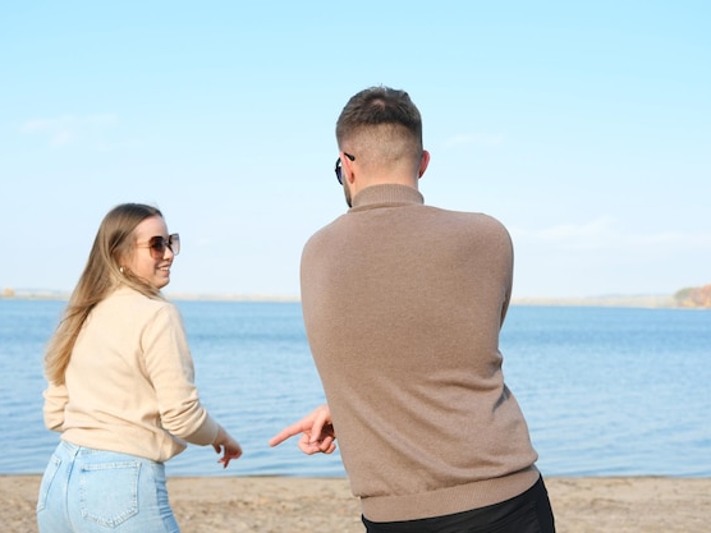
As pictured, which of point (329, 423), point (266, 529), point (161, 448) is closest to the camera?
point (329, 423)

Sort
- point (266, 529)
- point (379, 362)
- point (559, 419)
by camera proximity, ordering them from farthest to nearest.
point (559, 419) → point (266, 529) → point (379, 362)

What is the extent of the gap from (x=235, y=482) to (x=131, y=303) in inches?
335

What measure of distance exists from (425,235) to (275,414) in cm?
2065

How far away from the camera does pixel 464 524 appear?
217 cm

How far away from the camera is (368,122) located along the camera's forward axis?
2.32 meters

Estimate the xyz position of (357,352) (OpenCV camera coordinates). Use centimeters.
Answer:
(0, 20, 218)

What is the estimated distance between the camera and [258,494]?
10380 mm

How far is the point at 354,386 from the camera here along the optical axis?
221 cm

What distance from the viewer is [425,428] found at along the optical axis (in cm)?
214

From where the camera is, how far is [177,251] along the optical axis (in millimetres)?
3530

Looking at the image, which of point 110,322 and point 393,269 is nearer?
point 393,269

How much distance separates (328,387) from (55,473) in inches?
48.8

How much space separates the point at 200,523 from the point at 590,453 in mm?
9326

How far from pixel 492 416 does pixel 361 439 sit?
0.31 metres

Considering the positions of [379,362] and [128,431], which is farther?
[128,431]

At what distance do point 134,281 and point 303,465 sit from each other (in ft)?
34.7

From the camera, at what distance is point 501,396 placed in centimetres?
221

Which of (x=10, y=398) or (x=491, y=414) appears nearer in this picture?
(x=491, y=414)

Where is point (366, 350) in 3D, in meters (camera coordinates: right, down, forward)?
(0.02, 0.19, 2.17)

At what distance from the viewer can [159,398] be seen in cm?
307

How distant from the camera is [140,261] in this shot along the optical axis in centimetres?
338

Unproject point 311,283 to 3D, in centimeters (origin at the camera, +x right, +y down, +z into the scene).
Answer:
(-11, 4, 229)
